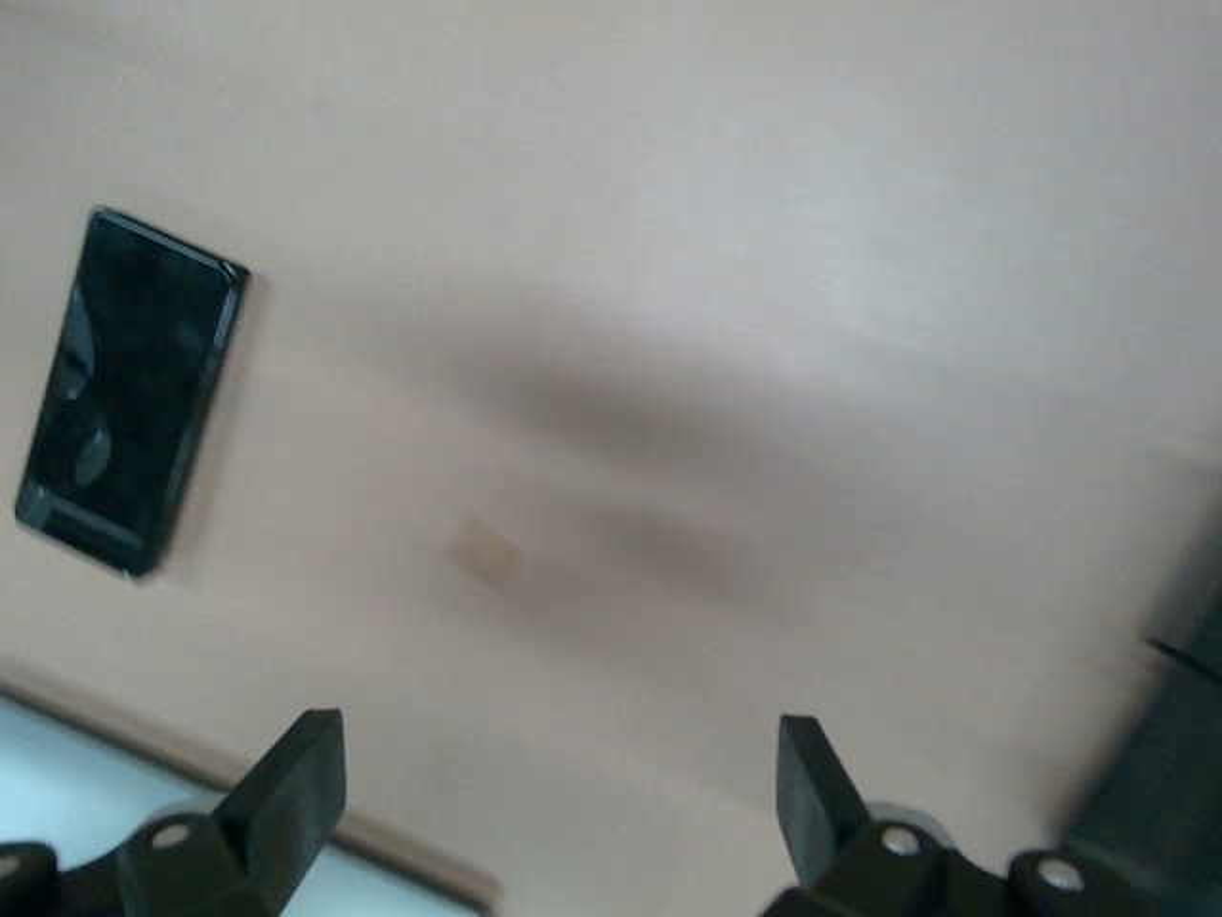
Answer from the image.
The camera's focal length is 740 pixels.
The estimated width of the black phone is 8 cm.
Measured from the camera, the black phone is 33 cm away.
